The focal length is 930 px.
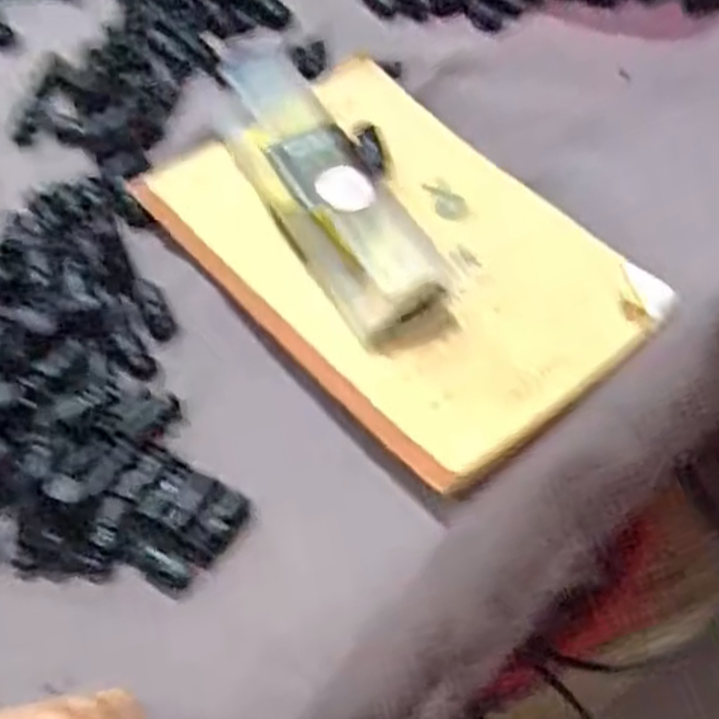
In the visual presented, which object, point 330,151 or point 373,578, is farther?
point 330,151

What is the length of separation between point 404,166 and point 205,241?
10.3cm

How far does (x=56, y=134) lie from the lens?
0.47m

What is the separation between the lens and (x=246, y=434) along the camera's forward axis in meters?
0.38

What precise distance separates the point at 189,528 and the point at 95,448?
0.157 ft

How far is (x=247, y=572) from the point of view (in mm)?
343

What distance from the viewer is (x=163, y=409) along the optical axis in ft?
1.23

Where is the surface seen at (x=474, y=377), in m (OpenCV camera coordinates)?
(0.047, 0.007, 0.385)

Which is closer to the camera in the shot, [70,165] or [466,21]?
[70,165]

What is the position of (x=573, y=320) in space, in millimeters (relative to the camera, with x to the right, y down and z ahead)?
(92, -17, 399)

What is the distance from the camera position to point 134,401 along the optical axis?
0.37 metres

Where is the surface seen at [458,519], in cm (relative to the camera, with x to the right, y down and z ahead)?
(3.8, 6.1, 35.8)

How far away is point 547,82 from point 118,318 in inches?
10.14

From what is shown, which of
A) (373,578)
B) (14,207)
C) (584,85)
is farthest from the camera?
(584,85)

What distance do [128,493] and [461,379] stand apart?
0.14 meters

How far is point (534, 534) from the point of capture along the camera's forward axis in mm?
387

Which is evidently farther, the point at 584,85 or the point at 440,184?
the point at 584,85

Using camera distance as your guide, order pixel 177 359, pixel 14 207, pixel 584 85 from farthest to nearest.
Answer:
pixel 584 85, pixel 14 207, pixel 177 359

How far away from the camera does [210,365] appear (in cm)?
39.6

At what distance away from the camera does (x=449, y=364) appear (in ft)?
1.28

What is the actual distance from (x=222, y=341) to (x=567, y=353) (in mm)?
147

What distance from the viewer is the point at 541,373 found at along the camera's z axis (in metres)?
0.39

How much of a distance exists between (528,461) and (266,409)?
0.11m
